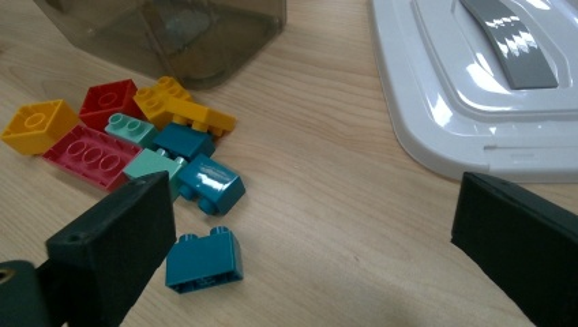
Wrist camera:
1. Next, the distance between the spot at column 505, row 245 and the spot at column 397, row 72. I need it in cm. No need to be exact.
16 centimeters
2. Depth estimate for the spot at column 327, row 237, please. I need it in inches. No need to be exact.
6 inches
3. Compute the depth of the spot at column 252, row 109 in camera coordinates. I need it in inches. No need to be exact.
8 inches
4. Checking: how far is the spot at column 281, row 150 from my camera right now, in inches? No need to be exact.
7 inches
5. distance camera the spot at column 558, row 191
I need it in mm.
149 millimeters
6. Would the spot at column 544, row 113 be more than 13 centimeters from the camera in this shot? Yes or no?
Yes
